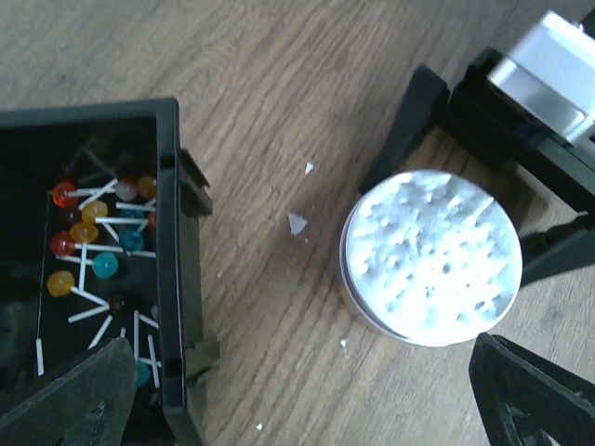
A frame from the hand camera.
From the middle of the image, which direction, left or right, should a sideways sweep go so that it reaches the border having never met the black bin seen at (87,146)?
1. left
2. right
2.
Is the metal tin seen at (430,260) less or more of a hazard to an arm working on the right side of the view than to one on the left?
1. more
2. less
1.
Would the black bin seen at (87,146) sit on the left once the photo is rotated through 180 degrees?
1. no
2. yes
1.
